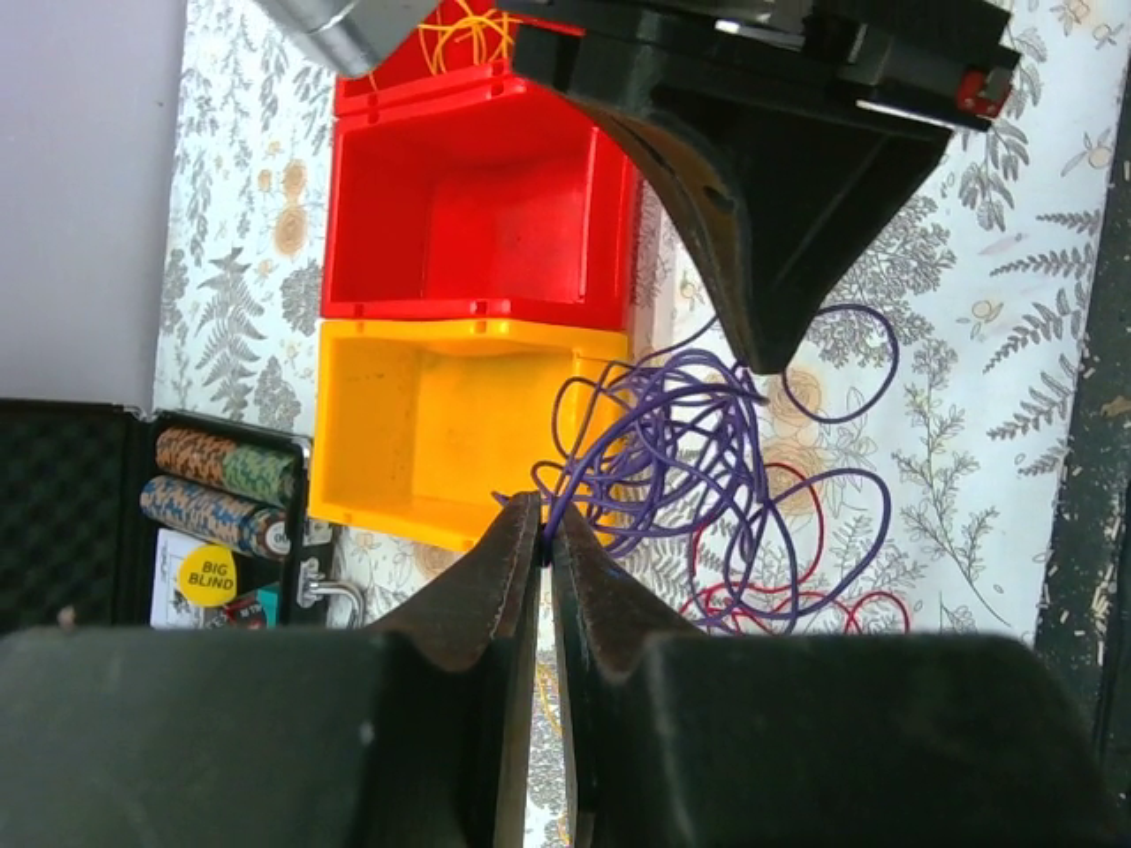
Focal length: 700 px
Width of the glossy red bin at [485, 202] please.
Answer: I'd say 119 mm.
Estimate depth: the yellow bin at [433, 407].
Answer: 468 mm from the camera.
